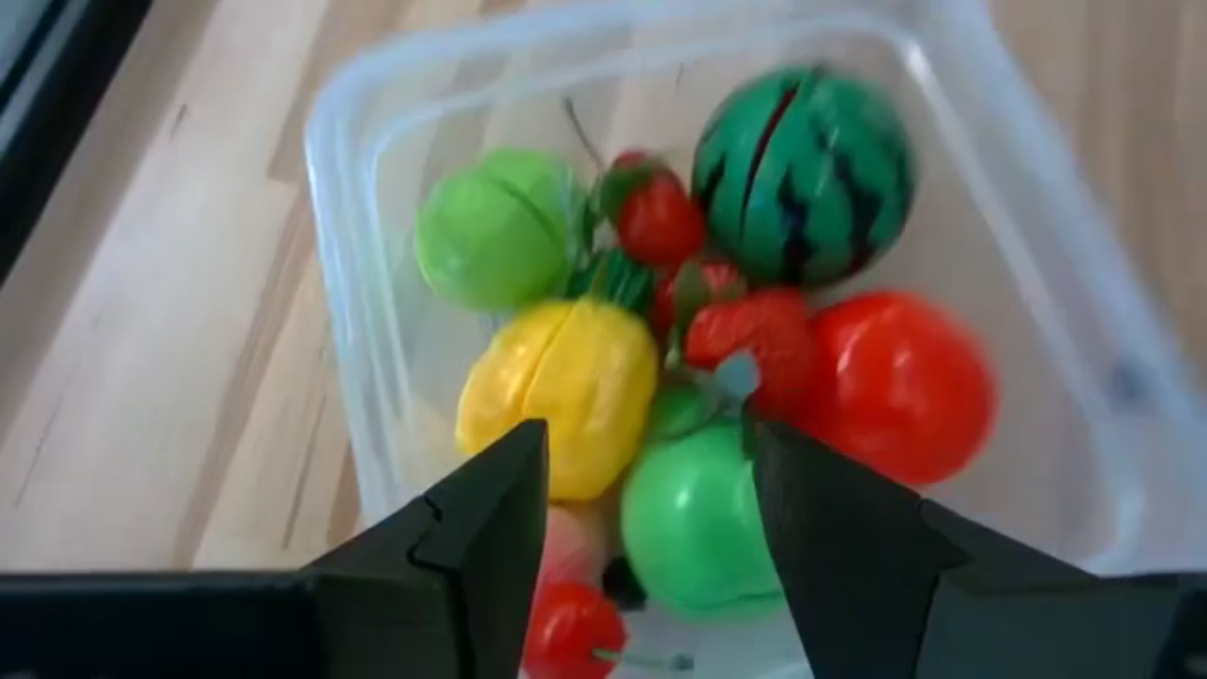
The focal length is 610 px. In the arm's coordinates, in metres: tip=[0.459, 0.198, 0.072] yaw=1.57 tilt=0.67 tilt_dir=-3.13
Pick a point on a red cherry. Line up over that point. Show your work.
Red cherry: pixel (576, 625)
Going straight down, the gripper lands at: (654, 474)
Offset right in the image ≈ -0.019 m
Offset up in the image ≈ -0.033 m
Image right, in the arm's axes = (cos(yaw), sin(yaw)) = (cos(1.57), sin(1.57)) = (0.001, 1.000)
Image up, in the arm's axes = (-sin(yaw), cos(yaw)) = (-1.000, 0.001)
Move = offset right * image right + offset up * image up = -0.019 * (0.001, 1.000) + (-0.033) * (-1.000, 0.001) = (0.033, -0.019) m
New position = tip + move = (0.459, 0.198) + (0.033, -0.019) = (0.492, 0.179) m
Distance to move = sqrt(0.033^2 + (-0.019)^2) = 0.038 m
Lined up before the move (within 0.02 m)? 0.038 >= 0.02, so no
